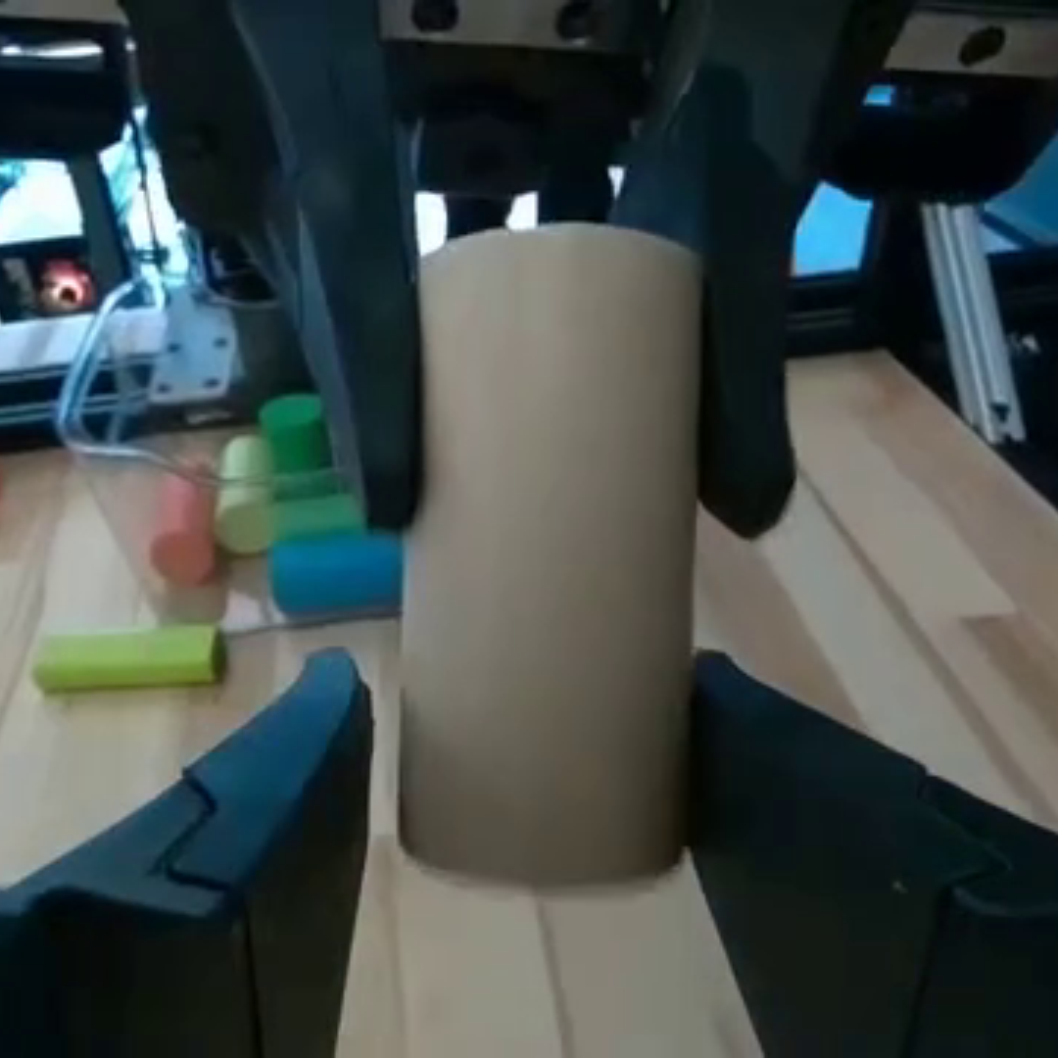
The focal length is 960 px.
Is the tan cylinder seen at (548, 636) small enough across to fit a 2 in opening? yes
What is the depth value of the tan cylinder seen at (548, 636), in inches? ~3.4 in
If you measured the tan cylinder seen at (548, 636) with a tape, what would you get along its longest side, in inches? ~2.3 in
